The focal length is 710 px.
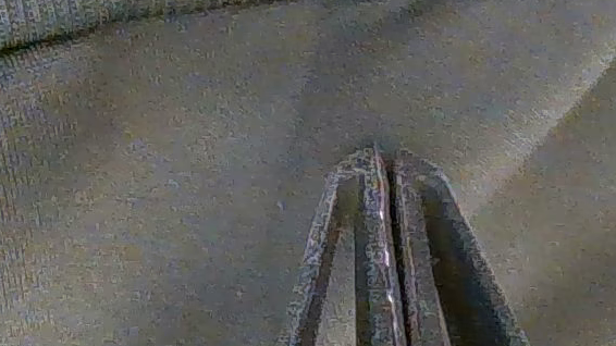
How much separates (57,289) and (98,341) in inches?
0.50

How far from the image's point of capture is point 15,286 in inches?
4.75

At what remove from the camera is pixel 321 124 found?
5.34 inches

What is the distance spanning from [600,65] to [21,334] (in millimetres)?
125

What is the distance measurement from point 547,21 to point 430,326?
78 millimetres

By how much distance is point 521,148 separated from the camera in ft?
0.475

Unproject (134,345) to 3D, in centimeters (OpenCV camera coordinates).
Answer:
(-3.2, 3.2, 13.2)

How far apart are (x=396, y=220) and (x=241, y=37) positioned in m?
0.046

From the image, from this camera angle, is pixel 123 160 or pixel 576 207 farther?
pixel 576 207

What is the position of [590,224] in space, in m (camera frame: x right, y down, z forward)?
(0.069, 0.013, 0.171)

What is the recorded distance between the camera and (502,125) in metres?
0.140

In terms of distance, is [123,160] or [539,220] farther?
[539,220]

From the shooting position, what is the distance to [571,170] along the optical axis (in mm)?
167

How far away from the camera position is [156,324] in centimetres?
13.3

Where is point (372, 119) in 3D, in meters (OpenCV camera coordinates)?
(0.012, -0.010, 0.136)

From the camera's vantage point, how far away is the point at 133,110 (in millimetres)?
125

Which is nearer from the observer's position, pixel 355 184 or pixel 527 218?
pixel 355 184

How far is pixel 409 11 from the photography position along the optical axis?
5.33 inches

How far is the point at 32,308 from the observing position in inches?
4.82

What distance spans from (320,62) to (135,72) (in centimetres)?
3.4
